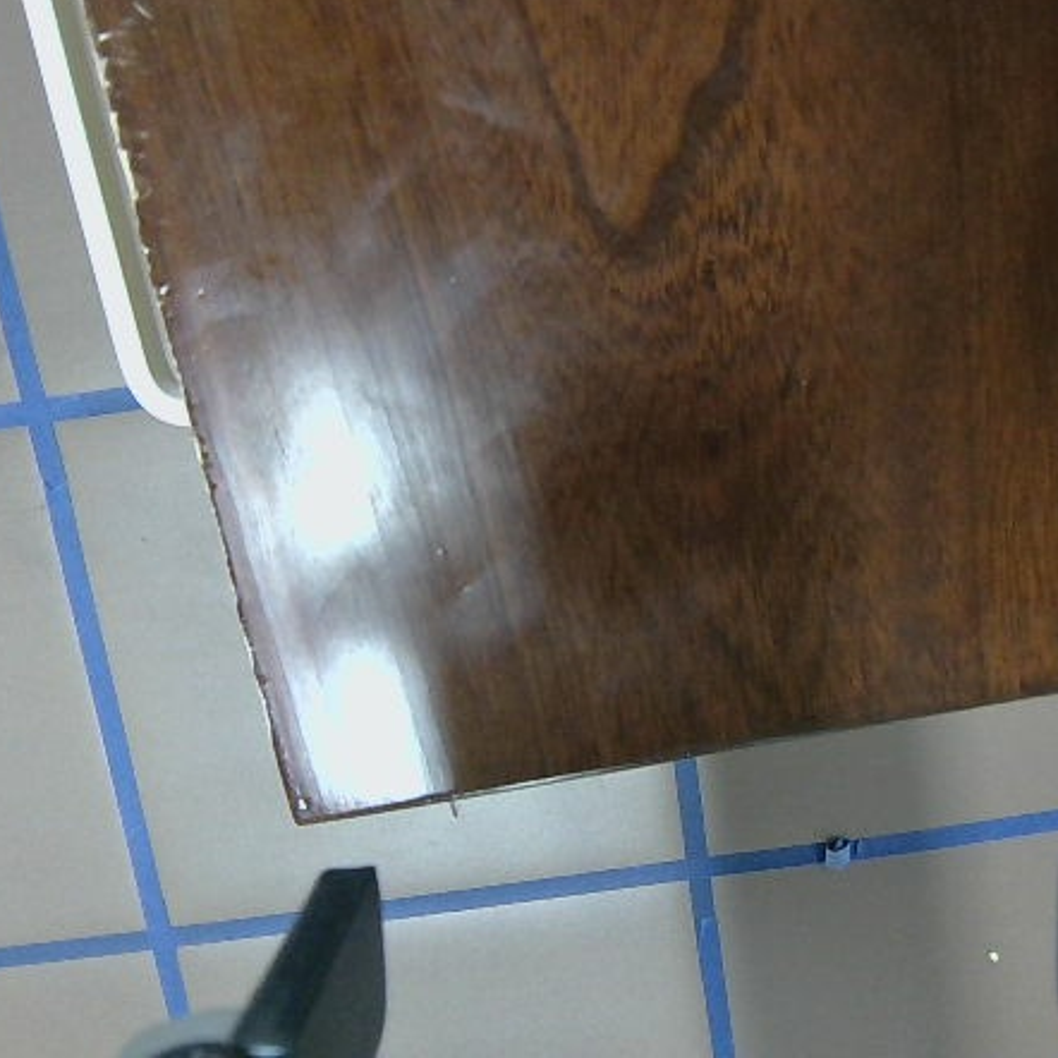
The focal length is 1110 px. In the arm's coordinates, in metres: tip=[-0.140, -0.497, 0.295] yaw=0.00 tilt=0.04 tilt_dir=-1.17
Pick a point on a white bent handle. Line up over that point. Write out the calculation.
White bent handle: pixel (75, 89)
Going straight down, the gripper lands at: (676, 678)
Offset right in the image ≈ -0.146 m
Offset up in the image ≈ 0.141 m
Image right, in the arm's axes = (cos(yaw), sin(yaw)) = (cos(0.00), sin(0.00)) = (1.000, 0.000)
Image up, in the arm's axes = (-sin(yaw), cos(yaw)) = (0.000, 1.000)
Move = offset right × image right + offset up × image up = -0.146 × (1.000, 0.000) + 0.141 × (0.000, 1.000) = (-0.146, 0.141) m
Target = tip + move = (-0.140, -0.497) + (-0.146, 0.141) = (-0.286, -0.356) m
Distance to move = √((-0.146)² + 0.141²) = 0.203 m
Already lined up (within 0.02 m)? 0.203 ≥ 0.02, so no
